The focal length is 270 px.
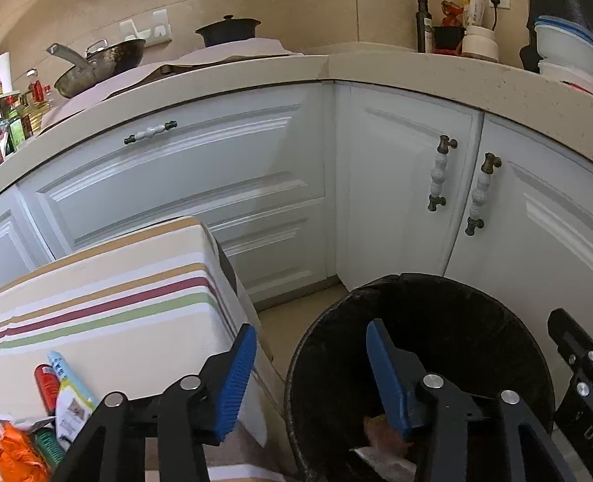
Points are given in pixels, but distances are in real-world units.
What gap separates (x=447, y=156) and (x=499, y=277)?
0.19 metres

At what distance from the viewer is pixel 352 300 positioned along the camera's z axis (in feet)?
0.91

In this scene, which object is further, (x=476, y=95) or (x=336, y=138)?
(x=336, y=138)

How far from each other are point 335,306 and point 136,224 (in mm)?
545

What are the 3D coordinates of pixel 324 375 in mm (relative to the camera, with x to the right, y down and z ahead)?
(28, 138, 256)

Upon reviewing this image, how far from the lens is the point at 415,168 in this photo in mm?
421

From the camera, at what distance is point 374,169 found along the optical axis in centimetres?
54.3

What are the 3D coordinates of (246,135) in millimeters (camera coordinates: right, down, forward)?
(-113, -239, 577)

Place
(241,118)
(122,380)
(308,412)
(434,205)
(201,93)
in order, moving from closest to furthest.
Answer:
1. (122,380)
2. (308,412)
3. (434,205)
4. (201,93)
5. (241,118)

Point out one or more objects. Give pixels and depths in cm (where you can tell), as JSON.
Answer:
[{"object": "countertop", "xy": [440, 70], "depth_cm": 26.7}, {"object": "paper label", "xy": [72, 412]}, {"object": "black-lined trash bin", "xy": [525, 346], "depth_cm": 20.3}, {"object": "orange wad", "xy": [18, 461]}, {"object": "striped table", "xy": [85, 284], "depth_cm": 23.4}, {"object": "wok", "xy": [98, 61]}]

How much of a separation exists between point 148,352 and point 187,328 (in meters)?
0.04

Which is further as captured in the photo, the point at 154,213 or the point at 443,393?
the point at 154,213

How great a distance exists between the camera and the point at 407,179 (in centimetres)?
44.9

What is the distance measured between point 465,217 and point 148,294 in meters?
0.40

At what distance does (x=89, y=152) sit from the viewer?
445mm

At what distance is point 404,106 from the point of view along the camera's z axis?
1.284 feet

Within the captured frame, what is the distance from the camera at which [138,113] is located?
1.456 ft

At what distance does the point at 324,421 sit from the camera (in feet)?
0.74
